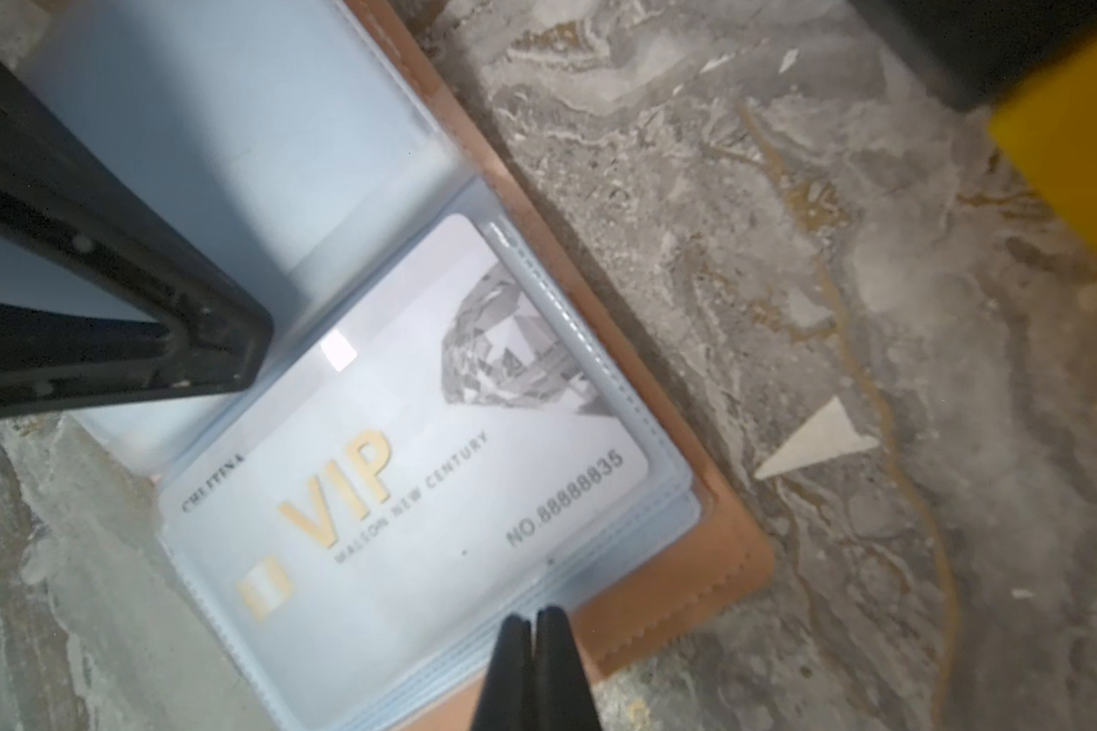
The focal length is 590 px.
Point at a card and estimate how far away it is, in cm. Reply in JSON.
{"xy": [435, 456], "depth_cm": 10.6}
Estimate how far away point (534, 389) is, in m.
0.103
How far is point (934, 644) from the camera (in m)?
0.099
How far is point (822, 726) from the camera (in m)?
0.104
